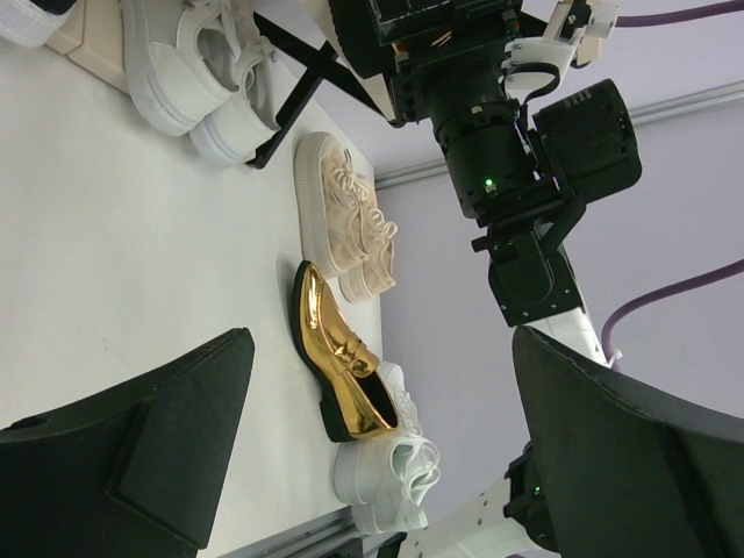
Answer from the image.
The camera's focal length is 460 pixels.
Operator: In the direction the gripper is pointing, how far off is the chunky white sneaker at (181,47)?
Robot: About 328 mm.
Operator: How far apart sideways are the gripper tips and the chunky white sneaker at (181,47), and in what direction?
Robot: Looks like 177 mm left.
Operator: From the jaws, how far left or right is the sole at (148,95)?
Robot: Approximately 211 mm left.
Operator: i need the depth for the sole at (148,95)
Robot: 405 mm from the camera.
